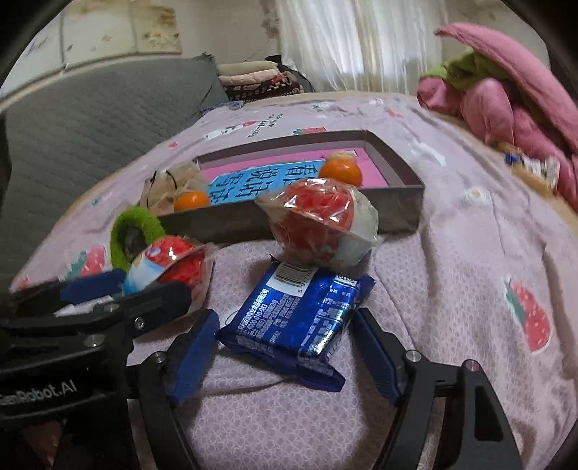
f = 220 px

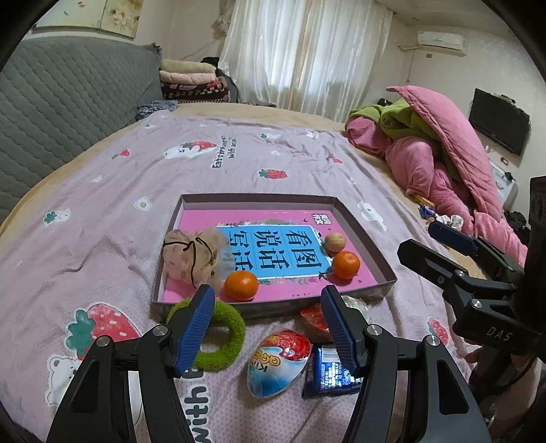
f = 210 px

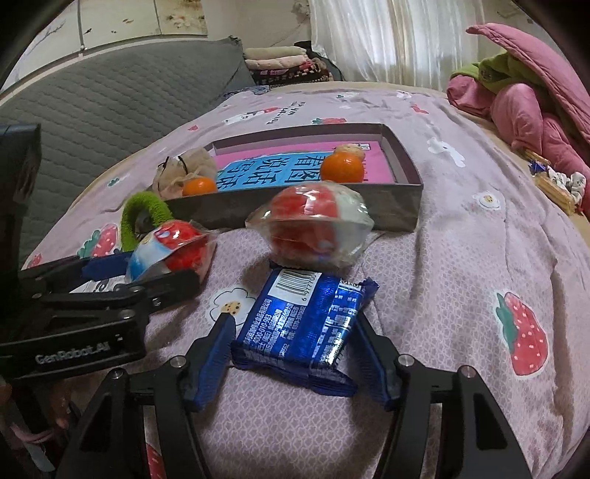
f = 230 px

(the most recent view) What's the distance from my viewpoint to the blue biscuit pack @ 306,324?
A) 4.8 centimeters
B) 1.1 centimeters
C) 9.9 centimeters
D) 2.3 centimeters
C) 9.9 centimeters
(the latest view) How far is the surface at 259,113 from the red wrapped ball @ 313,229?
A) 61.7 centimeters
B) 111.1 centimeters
A) 61.7 centimeters
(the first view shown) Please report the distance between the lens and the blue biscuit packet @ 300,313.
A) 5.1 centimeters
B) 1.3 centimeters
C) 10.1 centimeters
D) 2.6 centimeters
C) 10.1 centimeters
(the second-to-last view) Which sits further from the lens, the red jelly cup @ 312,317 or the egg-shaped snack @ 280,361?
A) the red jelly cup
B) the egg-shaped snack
A) the red jelly cup
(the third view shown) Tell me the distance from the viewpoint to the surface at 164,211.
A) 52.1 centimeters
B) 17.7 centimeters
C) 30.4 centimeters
B) 17.7 centimeters
